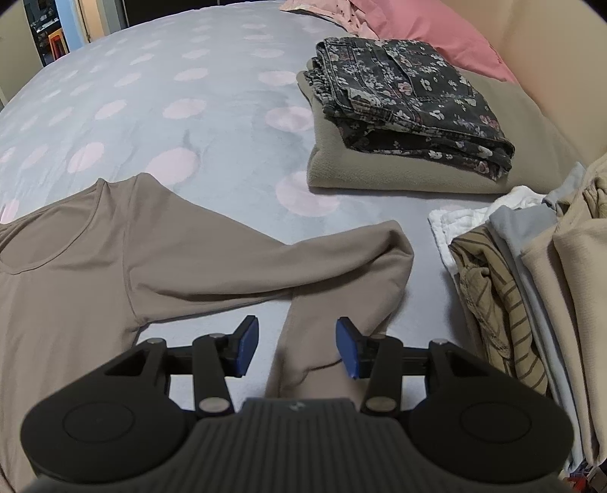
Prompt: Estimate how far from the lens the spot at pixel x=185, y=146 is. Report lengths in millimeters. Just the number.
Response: 341

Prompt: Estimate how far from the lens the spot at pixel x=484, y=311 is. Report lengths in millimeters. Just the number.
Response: 163

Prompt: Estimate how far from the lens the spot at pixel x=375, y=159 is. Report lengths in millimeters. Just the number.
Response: 286

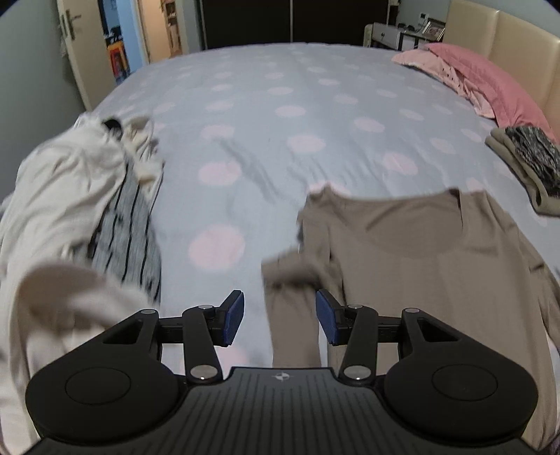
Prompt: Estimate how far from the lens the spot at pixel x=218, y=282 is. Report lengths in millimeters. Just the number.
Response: 287

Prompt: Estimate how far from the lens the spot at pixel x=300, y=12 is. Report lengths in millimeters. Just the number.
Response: 1617

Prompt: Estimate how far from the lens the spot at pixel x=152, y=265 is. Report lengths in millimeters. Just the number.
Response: 281

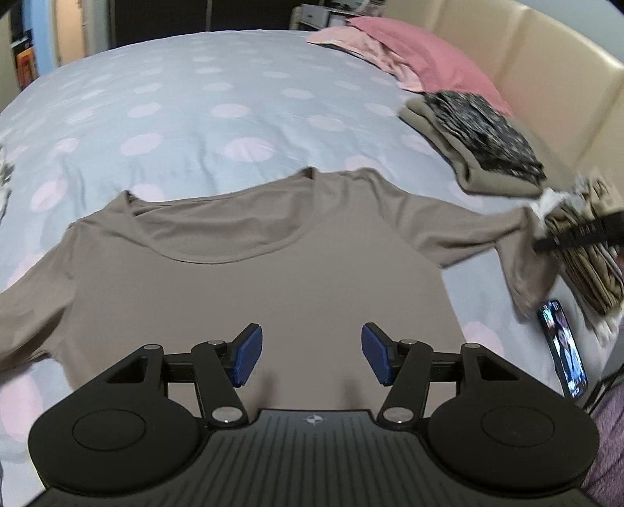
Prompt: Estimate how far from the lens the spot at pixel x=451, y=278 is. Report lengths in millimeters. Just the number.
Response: 320

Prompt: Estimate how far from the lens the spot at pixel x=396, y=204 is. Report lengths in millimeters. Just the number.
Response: 377

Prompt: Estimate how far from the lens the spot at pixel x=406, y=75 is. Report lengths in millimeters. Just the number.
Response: 773

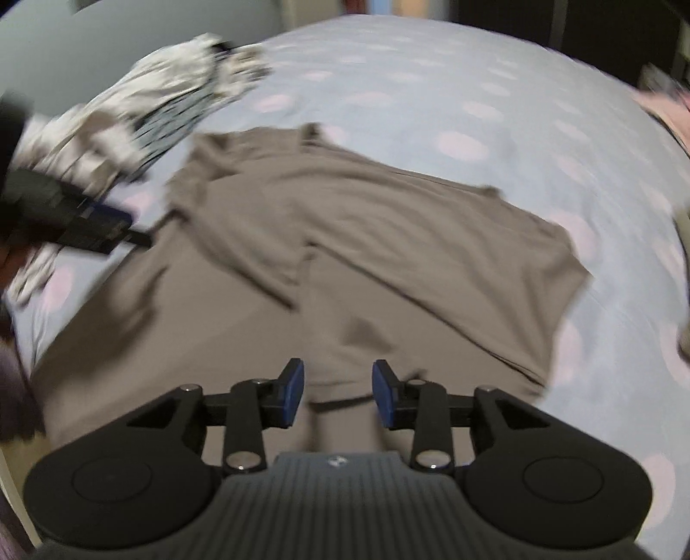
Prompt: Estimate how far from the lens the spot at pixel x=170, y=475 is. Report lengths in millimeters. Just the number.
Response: 48

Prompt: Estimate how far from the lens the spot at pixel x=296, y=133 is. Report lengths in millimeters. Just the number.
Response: 376

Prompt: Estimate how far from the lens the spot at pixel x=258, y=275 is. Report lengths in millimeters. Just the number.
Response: 267

